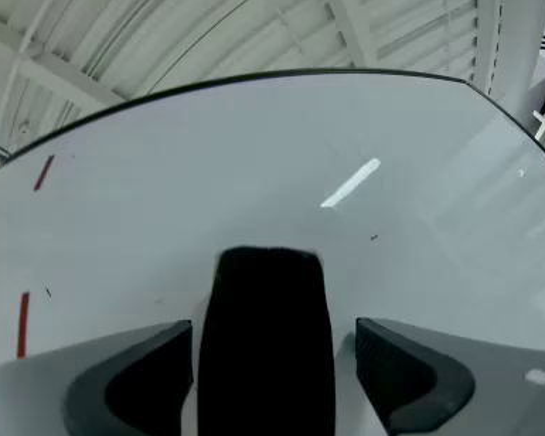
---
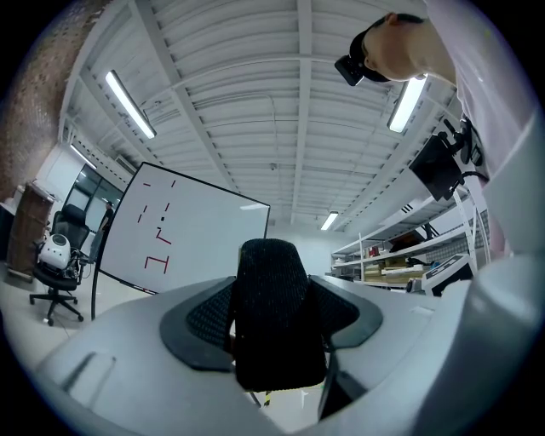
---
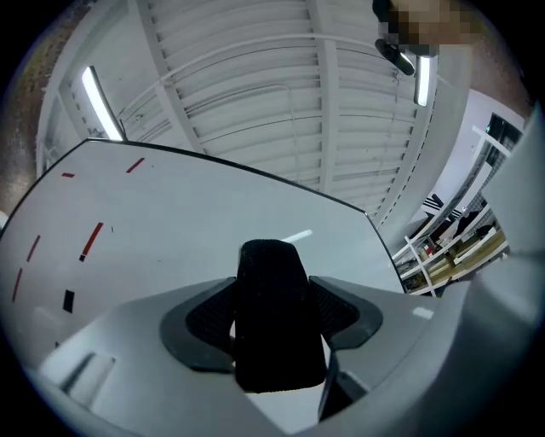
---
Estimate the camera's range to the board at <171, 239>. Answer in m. About 0.155 metres.
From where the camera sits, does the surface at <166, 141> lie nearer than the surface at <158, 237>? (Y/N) N
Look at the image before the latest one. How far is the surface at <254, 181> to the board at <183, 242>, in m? I'd say 2.455 metres.
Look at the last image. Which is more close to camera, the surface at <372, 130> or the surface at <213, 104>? The surface at <213, 104> is closest.
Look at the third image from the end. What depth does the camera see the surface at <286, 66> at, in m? Looks like 1.426 metres.
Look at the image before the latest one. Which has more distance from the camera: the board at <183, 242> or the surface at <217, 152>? It's the surface at <217, 152>.
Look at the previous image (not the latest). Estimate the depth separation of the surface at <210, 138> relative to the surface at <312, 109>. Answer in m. Close to 0.593 metres.
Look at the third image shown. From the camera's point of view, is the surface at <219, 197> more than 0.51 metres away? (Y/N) N
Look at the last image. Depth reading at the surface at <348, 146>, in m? 1.492 metres, roughly.
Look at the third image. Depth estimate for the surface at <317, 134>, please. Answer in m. I'd say 1.393 metres.
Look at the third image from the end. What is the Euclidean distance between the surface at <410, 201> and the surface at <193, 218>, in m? My estimate is 0.177 metres.
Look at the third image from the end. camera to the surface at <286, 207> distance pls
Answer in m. It's roughly 0.157 metres from the lens.
